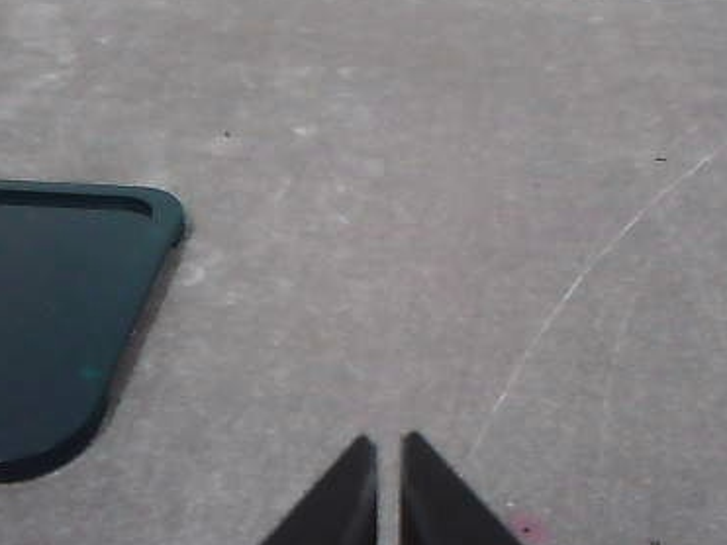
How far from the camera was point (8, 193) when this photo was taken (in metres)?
0.39

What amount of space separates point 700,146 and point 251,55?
268mm

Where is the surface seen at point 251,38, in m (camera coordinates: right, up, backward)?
(-0.071, 0.150, -0.564)

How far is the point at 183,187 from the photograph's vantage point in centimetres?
40.8

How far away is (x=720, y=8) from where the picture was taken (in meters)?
0.65

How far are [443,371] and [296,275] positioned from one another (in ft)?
0.26

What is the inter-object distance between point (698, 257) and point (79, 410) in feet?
0.84

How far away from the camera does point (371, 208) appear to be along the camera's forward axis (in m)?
0.40

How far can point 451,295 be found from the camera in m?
0.35

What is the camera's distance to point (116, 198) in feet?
1.26

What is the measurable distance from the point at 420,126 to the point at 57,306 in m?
0.22

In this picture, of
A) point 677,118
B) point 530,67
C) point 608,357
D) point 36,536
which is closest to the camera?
point 36,536

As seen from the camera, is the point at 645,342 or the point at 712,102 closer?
the point at 645,342

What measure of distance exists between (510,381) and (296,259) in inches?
4.16

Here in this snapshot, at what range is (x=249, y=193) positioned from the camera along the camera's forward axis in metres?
0.41

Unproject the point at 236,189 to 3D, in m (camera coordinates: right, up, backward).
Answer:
(-0.059, 0.039, -0.408)

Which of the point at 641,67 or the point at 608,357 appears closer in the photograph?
the point at 608,357

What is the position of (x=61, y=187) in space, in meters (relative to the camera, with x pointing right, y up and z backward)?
(-0.133, 0.038, -0.392)

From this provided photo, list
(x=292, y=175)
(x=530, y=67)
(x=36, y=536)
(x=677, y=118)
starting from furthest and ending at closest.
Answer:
(x=530, y=67) > (x=677, y=118) > (x=292, y=175) > (x=36, y=536)

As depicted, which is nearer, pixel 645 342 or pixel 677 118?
pixel 645 342

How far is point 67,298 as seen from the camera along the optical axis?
1.083 feet

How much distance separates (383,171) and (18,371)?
0.648 feet

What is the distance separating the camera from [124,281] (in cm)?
33.9
